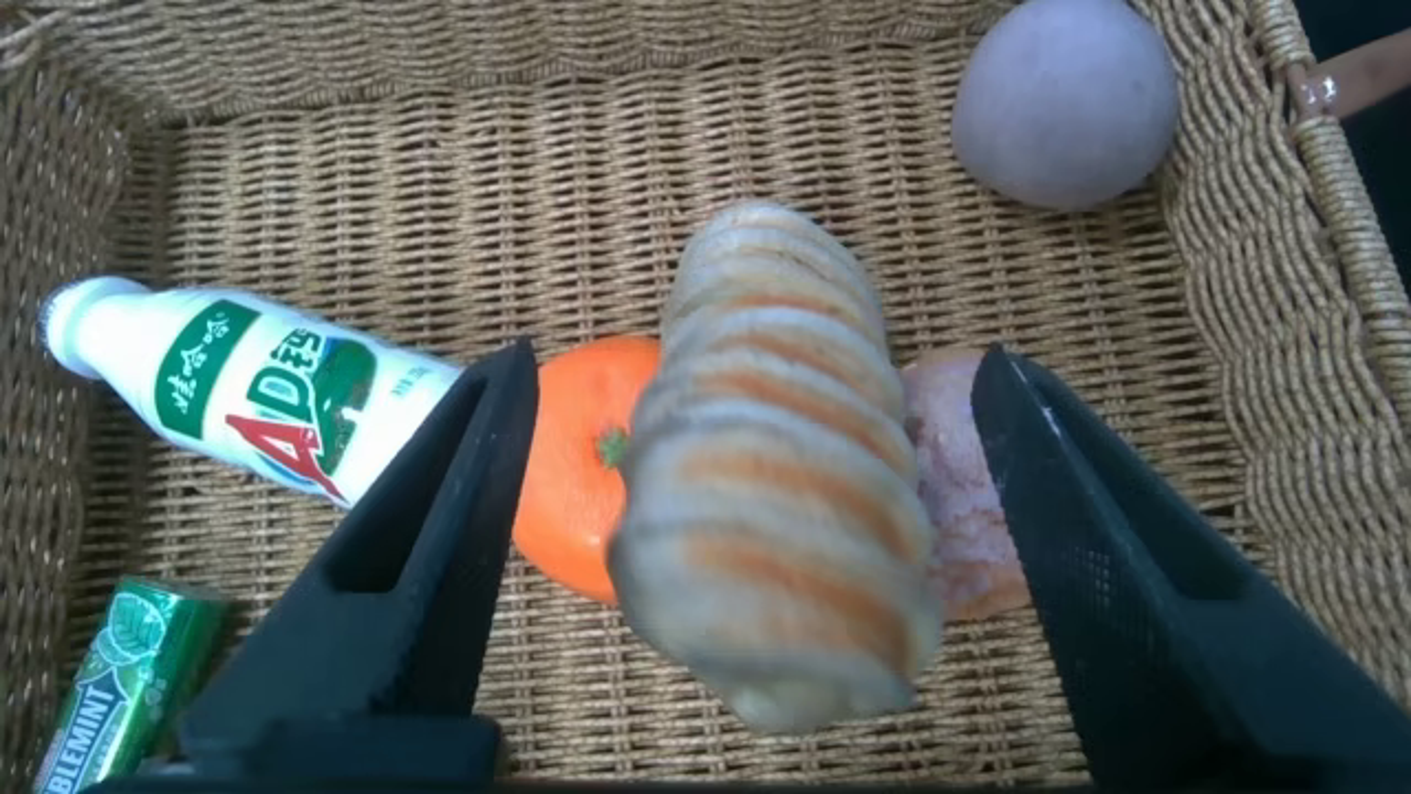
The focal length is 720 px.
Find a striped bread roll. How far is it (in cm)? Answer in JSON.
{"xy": [777, 550], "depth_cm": 13.3}
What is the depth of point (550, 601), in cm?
23.2
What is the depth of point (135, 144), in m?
0.277
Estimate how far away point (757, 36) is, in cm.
26.3
